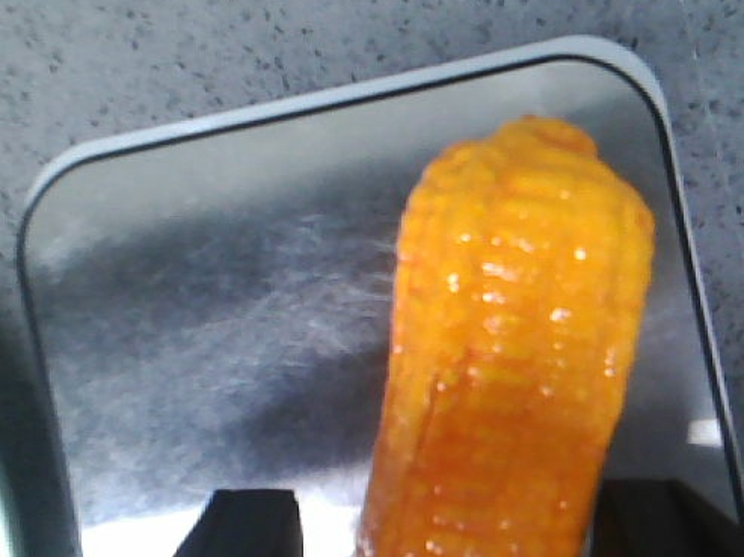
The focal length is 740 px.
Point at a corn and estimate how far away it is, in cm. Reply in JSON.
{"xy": [527, 239], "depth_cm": 11.0}
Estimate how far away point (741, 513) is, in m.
0.153
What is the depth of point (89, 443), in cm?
15.5
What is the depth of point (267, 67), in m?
0.192
